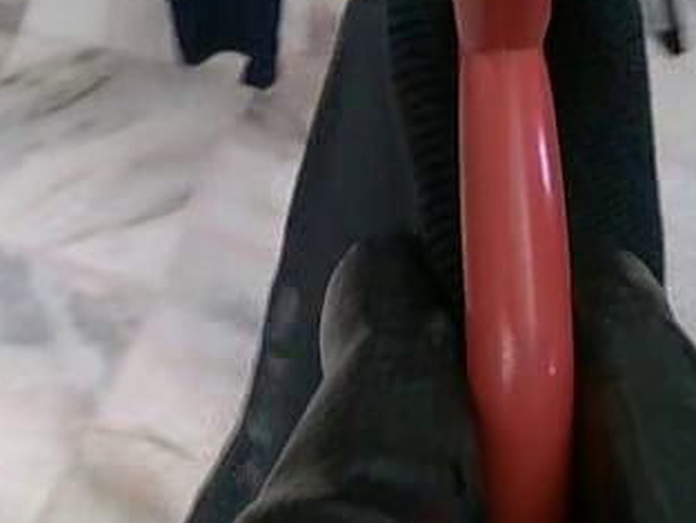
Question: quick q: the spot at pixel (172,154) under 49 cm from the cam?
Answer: No.

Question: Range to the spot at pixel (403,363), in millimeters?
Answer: About 67 mm.

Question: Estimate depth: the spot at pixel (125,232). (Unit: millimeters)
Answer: The camera is 982 mm from the spot at pixel (125,232).

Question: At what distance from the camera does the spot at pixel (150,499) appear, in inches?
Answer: The spot at pixel (150,499) sits about 32.4 in away.

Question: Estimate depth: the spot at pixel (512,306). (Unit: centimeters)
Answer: Somewhere near 6.7 cm.

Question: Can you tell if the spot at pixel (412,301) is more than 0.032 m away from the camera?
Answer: Yes.

